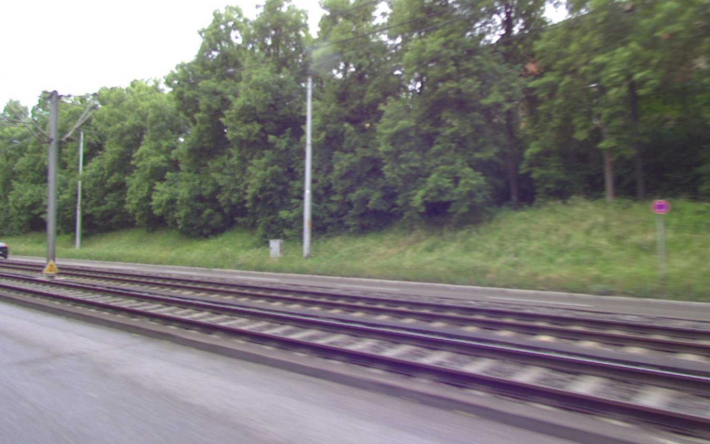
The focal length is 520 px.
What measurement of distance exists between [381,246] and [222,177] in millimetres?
13976

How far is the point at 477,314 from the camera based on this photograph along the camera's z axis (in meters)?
10.9

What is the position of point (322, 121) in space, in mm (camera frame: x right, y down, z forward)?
(-1949, -5909, 31732)

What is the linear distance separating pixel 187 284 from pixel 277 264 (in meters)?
10.3

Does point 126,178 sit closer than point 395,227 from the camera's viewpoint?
No

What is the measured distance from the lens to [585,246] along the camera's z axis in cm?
1937

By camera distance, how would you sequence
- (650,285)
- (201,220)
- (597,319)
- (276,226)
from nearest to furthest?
(597,319) < (650,285) < (276,226) < (201,220)

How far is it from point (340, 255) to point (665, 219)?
14281 mm

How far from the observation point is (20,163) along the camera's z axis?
62.5 meters

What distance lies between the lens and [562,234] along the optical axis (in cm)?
2147

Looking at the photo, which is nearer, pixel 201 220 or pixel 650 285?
pixel 650 285

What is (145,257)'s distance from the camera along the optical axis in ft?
122

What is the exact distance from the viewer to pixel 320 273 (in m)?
25.4

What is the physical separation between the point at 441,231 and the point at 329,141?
958 cm

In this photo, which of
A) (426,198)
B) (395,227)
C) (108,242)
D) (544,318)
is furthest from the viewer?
(108,242)

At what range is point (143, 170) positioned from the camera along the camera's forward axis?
141 feet

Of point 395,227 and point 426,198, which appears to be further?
point 395,227

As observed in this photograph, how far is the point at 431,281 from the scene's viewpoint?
21213mm

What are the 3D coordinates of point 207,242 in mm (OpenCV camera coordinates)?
(-10214, 1377, 36464)

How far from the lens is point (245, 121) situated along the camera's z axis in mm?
34312

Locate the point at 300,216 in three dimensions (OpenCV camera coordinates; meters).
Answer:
(-3.19, -0.30, 30.74)

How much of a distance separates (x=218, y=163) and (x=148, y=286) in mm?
22161

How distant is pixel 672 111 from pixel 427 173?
19.2 m
